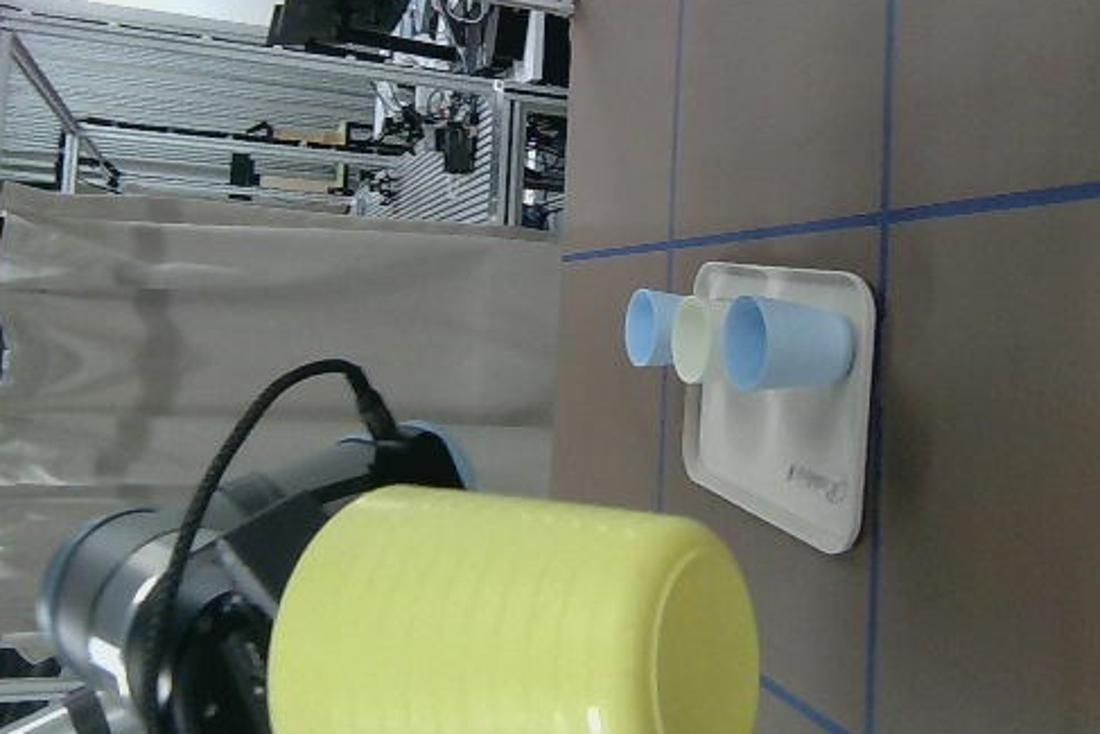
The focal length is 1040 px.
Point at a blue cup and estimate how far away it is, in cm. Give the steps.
Pixel: (782, 346)
Endpoints: (726, 343), (854, 343)
Size in the image = 854 - 726 = 128 px
Actual size ≈ 10.1 cm
Depth = focal length · actual size / size in the image = 1040 · 10.1 / 128 = 82.1 cm
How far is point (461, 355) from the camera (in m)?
2.070
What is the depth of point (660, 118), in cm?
122.5
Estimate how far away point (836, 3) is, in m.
0.878
